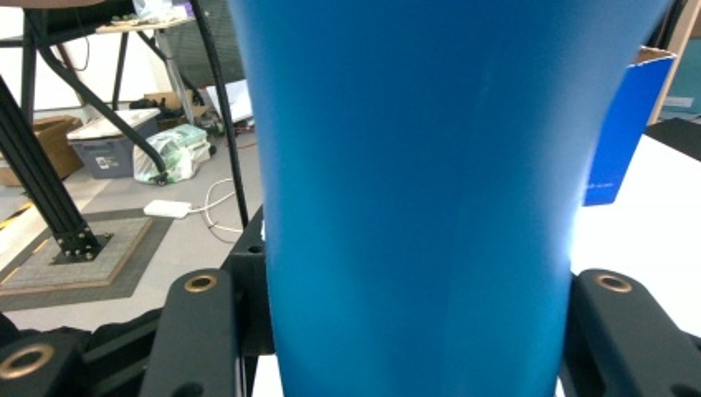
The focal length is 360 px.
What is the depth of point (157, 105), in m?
2.774
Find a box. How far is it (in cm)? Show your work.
Position in the image: (624, 126)
Endpoints: (591, 203), (655, 51)
Apparent size = sqrt((655 - 591)^2 + (203 - 51)^2) = 165 px
Physical size: about 16.2 cm
Distance from the camera = focal length * physical size / apparent size = 360 * 16.2 / 165 = 35.3 cm
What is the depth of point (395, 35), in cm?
3.9
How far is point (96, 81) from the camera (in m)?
2.924
